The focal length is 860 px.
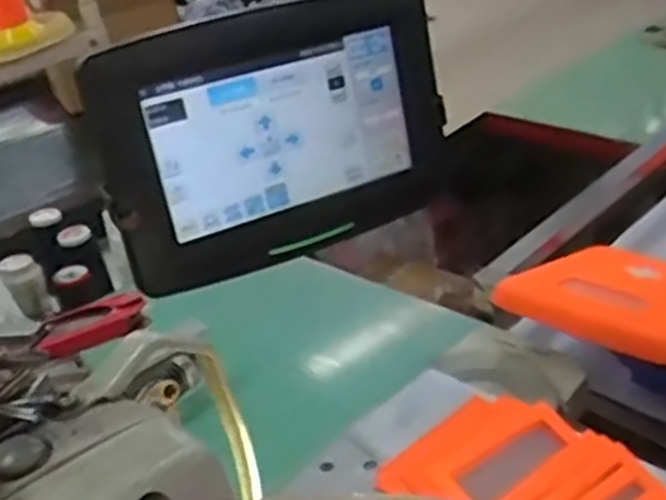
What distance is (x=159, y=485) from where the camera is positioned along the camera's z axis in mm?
216

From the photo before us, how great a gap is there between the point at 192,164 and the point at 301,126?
68 mm

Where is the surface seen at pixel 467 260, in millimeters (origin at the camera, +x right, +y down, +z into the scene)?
(247, 20, 1581)

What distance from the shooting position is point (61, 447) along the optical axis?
22.6 cm

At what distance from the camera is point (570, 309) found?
789 mm

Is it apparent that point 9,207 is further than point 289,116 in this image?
Yes

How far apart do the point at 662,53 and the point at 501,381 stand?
151.6 cm

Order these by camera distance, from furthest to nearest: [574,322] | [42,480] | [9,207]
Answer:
[9,207]
[574,322]
[42,480]

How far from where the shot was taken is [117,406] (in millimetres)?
241

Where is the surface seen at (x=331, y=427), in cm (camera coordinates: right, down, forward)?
(-0.1, 16.4, 79.9)

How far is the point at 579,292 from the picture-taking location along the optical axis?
79.8 centimetres

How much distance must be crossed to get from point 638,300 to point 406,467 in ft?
1.164

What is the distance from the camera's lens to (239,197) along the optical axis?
48.3 centimetres

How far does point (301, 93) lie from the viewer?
19.12 inches

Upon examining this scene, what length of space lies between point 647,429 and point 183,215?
1.796 ft

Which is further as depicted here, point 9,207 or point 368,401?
point 9,207

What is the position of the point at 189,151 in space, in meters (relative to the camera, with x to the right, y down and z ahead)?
(-0.076, -0.052, 0.464)

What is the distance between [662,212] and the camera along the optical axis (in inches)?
45.63

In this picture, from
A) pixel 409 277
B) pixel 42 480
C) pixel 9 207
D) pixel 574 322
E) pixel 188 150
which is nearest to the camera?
pixel 42 480

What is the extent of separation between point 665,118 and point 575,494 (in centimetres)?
208.9

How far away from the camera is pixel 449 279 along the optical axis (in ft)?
4.353

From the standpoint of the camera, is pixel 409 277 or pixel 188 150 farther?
pixel 409 277
